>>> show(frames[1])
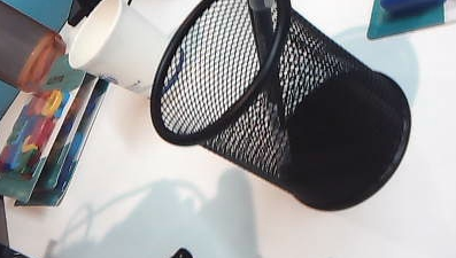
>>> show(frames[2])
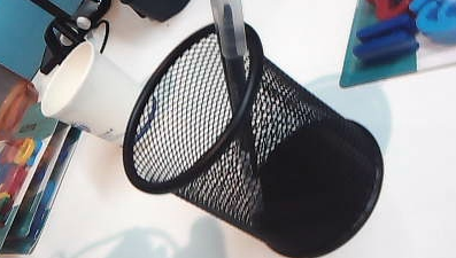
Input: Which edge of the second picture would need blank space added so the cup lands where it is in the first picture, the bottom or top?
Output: Bottom.
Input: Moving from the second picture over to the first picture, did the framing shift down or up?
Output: Down.
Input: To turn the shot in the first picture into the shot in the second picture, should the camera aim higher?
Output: Yes.
